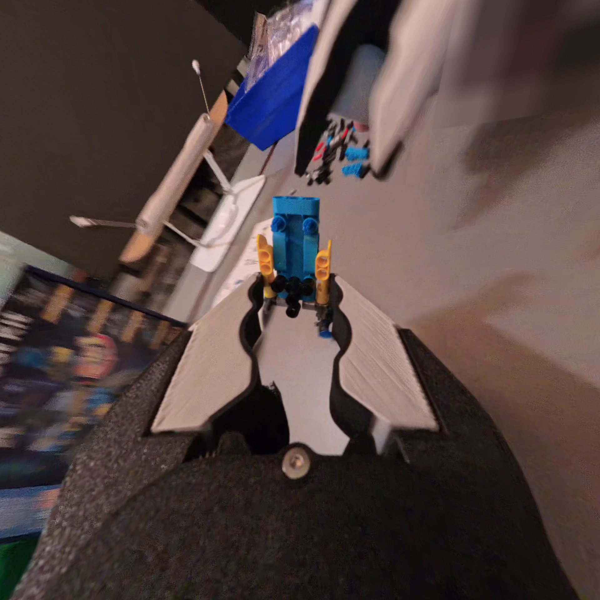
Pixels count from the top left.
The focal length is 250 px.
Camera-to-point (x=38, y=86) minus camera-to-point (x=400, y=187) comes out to 0.10 m.
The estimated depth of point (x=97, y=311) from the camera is 0.36 m.
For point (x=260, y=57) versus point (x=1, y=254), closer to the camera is point (x=260, y=57).
